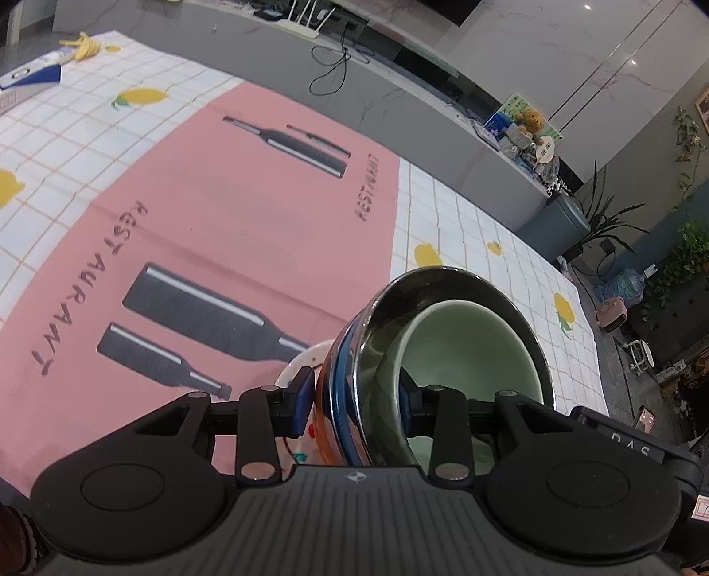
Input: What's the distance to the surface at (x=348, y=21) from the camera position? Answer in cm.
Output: About 110.5 centimeters
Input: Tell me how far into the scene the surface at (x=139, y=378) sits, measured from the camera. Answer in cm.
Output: About 17.2 centimeters
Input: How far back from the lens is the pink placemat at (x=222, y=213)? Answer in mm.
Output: About 272 millimeters
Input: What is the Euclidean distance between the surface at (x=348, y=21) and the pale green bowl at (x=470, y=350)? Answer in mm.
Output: About 1577 millimeters
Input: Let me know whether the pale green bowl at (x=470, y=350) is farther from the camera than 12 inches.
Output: No
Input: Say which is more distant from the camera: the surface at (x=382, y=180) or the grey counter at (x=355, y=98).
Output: The grey counter at (x=355, y=98)
